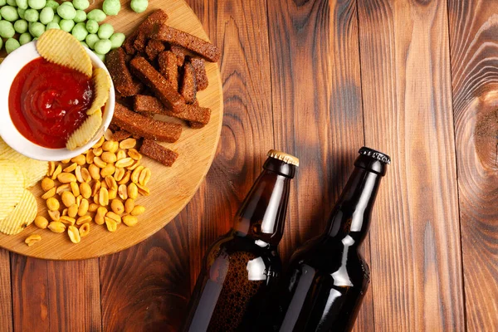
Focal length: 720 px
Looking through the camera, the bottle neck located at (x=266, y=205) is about 643 millimeters away.
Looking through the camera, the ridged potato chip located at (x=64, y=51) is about 630 millimeters away.
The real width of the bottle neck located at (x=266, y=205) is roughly 38 millimeters.
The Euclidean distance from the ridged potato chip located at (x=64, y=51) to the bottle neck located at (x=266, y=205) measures 223 millimeters.
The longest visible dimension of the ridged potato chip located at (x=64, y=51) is 52 millimeters.
